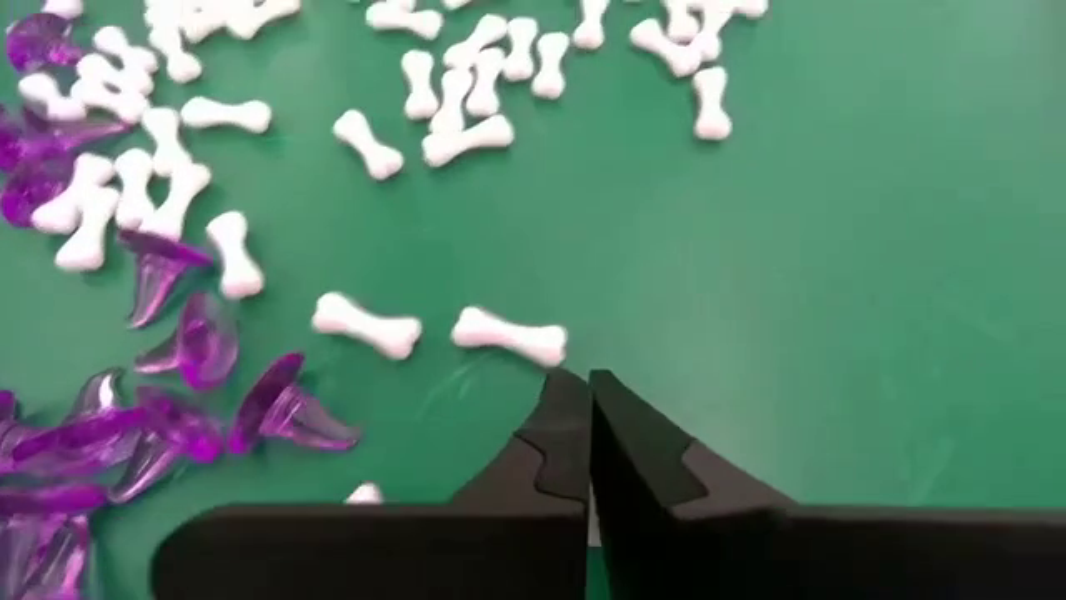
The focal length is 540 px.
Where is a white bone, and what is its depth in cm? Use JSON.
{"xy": [242, 282], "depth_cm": 9.9}
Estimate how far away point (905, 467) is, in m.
0.088
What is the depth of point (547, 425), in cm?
7.9
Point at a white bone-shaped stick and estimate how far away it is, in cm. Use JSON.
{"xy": [342, 317], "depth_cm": 9.8}
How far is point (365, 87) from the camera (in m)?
0.116
